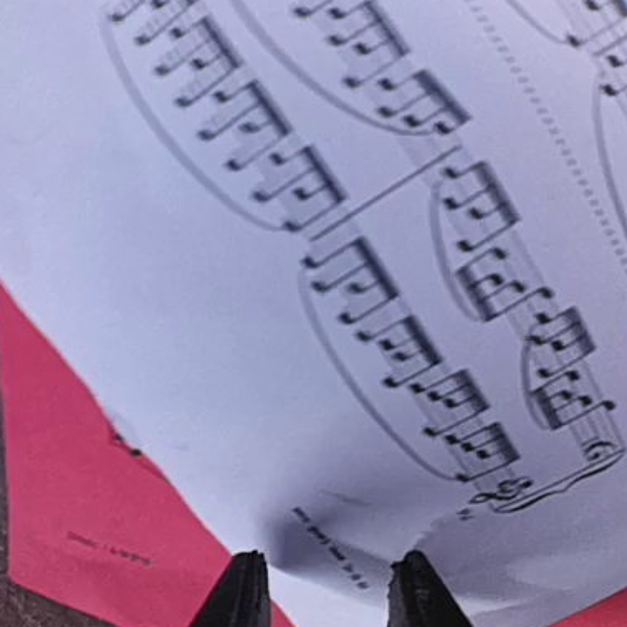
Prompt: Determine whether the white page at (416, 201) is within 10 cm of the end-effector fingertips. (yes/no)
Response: yes

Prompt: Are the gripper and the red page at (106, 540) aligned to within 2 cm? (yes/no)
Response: no

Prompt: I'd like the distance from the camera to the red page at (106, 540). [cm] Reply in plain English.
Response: The camera is separated from the red page at (106, 540) by 10.7 cm.

